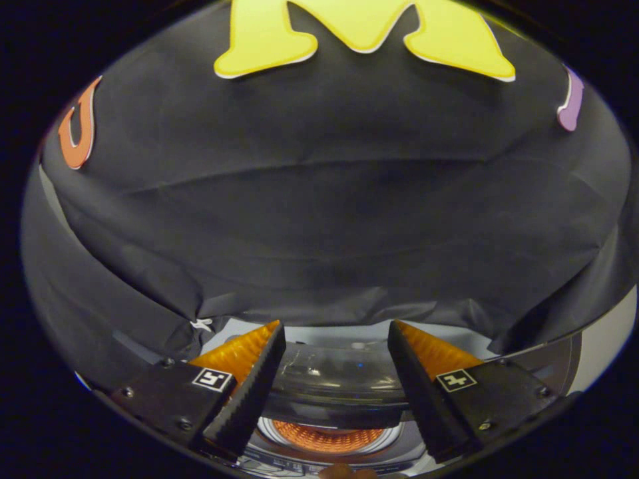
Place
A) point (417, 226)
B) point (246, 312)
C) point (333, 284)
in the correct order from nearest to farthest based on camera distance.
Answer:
1. point (417, 226)
2. point (333, 284)
3. point (246, 312)

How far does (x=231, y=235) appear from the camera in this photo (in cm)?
47.6

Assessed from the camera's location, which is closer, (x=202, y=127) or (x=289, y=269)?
(x=202, y=127)

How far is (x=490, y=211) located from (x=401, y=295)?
56.5 cm

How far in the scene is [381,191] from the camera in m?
0.338

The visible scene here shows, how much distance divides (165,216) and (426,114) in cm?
57.1

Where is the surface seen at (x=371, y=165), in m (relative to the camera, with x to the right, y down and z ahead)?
(0.074, -0.125, 0.294)

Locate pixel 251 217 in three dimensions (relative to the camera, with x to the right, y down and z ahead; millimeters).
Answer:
(-138, -51, 415)

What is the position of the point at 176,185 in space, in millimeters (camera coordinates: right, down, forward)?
(-283, -119, 337)

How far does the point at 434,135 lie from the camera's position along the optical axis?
23.0cm

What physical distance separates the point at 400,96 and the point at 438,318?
1.045 m

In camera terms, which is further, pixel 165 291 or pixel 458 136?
pixel 165 291

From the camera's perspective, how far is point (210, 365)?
0.083 meters

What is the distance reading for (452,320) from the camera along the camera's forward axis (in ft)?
2.704

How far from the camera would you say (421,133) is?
0.232 meters

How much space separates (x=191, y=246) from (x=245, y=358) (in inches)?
21.59

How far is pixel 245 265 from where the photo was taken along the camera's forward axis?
624 mm

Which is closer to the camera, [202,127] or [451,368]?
[451,368]

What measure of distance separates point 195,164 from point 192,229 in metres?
0.227

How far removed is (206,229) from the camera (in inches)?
18.22

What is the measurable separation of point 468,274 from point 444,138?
23.53 inches

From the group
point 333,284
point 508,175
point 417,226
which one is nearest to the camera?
point 508,175

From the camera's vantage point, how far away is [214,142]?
262mm
